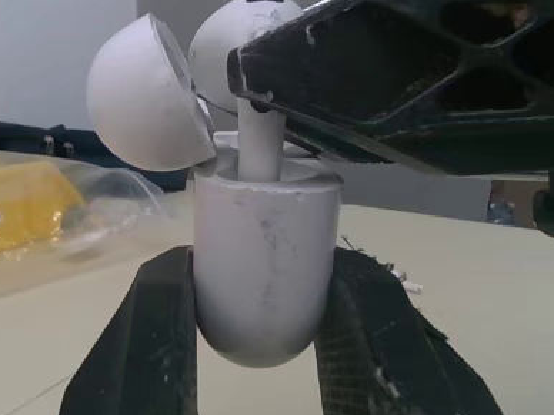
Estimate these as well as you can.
The camera sees the spot at (x=82, y=251) at a depth of 44.8 centimeters.
Measured in 3D, the distance from the spot at (x=157, y=66) to the spot at (x=434, y=117) is 3.6 centimeters.
From the viewpoint of this photo, the spot at (x=146, y=332) is 6.7 centimeters away.
Measured from the camera, the spot at (x=24, y=285) is 38.2 centimeters away.
The estimated depth of the spot at (x=434, y=117) from the camera is 6.7 centimeters.
Measured in 3D, the distance from the spot at (x=82, y=251) to the spot at (x=24, y=285) is 7.1 centimeters.
As far as I can tell, the spot at (x=157, y=66) is 7.4 centimeters from the camera.
